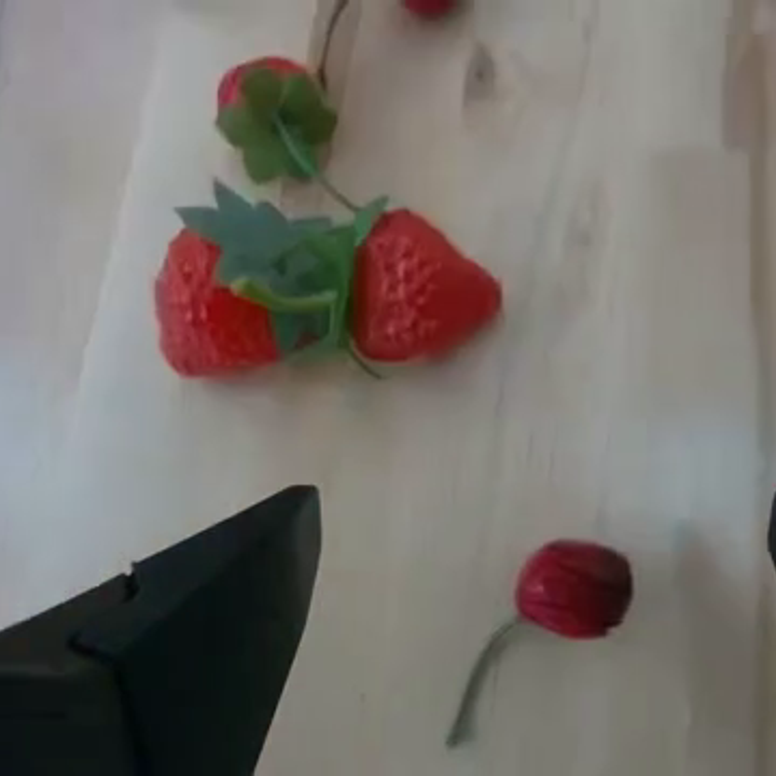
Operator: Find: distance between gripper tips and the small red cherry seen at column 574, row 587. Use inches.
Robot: 1.2
